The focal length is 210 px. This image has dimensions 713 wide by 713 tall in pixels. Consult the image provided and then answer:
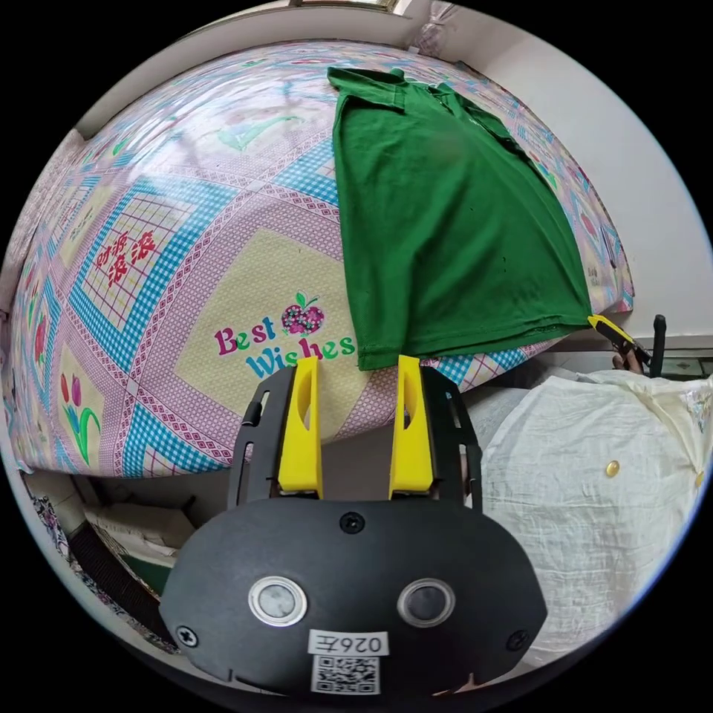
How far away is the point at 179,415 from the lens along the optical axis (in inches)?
6.66

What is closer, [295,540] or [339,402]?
[295,540]

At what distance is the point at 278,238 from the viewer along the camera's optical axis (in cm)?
18.5

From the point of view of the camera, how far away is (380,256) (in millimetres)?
204

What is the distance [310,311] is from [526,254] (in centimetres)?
36.1

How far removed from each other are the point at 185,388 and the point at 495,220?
1.539 ft

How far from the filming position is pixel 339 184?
7.44 inches

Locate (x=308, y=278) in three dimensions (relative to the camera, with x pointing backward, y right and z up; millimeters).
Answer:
(-191, -49, 82)

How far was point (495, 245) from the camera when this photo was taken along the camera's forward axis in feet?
0.769

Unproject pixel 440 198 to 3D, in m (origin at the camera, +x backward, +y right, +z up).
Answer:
(-0.210, 0.105, 0.214)

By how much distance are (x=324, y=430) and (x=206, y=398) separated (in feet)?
0.406

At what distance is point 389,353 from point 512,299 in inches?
8.32

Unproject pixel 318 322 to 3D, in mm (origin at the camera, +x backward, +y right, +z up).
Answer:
(-194, -38, 39)

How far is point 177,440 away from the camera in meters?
0.167

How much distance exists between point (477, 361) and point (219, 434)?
29.7 cm

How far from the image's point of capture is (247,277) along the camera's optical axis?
18.1cm

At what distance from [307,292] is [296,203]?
0.111m

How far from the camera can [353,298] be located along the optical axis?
0.194 m

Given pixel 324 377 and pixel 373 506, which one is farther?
pixel 324 377

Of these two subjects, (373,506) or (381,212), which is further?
(381,212)

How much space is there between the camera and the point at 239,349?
0.593 feet
